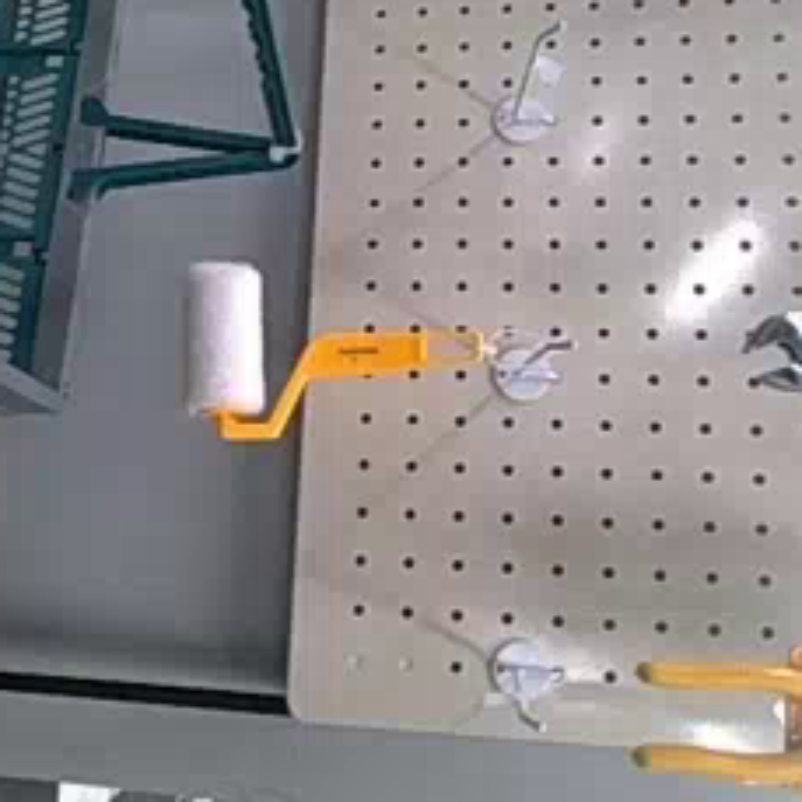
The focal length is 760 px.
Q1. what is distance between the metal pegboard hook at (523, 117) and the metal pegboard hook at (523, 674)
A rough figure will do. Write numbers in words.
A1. Thirty-five centimetres

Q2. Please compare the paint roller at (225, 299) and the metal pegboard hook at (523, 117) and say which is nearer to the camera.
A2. The paint roller

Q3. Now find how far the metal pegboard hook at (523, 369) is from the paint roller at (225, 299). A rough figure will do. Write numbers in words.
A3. Nineteen centimetres

